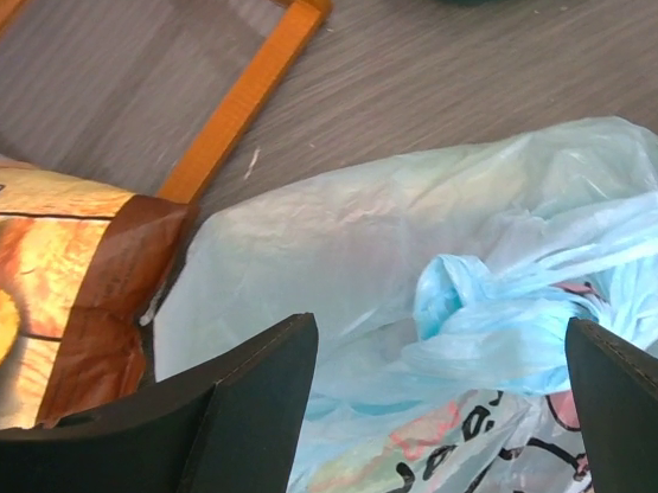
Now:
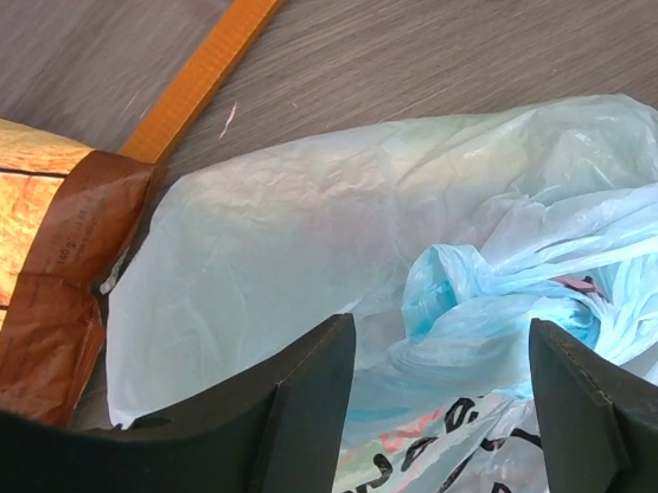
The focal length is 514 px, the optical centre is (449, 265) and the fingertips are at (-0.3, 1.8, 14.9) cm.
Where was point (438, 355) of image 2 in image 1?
[445, 350]
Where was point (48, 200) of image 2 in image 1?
[96, 241]
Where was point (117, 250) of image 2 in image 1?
[156, 284]
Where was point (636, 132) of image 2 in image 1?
[627, 148]
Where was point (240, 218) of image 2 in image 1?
[266, 246]
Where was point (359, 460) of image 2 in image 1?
[383, 469]
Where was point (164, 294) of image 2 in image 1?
[202, 316]
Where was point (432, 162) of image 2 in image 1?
[439, 188]
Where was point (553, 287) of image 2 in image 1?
[553, 292]
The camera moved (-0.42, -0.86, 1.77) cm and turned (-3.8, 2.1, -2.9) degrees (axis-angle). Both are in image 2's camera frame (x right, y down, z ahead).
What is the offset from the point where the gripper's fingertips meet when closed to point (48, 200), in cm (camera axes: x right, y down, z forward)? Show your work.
In image 1: (96, 241)
Lens distortion: small
Corrected for the turn = (96, 241) rotated by (3.8, -2.1, 2.9) degrees = (68, 187)
Disparity in x = 68 - 48 = 20 px
Pixels from centre = 68 - 449 = -381 px
Depth = (focal length × move right - pixels from centre × move ahead) / disparity = (514 × (-0.42) - (-381) × 1.77) / 20 = (-215.88 - (-674.37)) / 20 = 458.49 / 20 = 22.9 cm
Right of the camera ≈ -18.1 cm
Down from the camera ≈ -2.9 cm
Offset = (right, down, depth) - fingertips = (-18.1, -2.9, 22.9) - (-0.3, 1.8, 14.9) = (-17.8, -4.7, 8.0) cm
Between the fingers? no
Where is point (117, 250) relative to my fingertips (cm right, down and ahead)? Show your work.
In image 1: (156, 284)
Lens distortion: small
Corrected for the turn = (156, 284) rotated by (3.8, -2.1, 2.9) degrees = (131, 234)
Disparity in y = 234 - 250 = -16 px
Pixels from centre = 234 - 265 = -31 px
Depth = (focal length × move down - pixels from centre × move ahead) / disparity = (514 × (-0.86) - (-31) × 1.77) / (-16) = (-442.04 - (-54.87)) / (-16) = -387.17 / (-16) = 24.2 cm
Right of the camera ≈ -15.8 cm
Down from the camera ≈ -0.7 cm
Offset = (right, down, depth) - fingertips = (-15.8, -0.7, 24.2) - (-0.3, 1.8, 14.9) = (-15.5, -2.5, 9.3) cm
Between the fingers? no
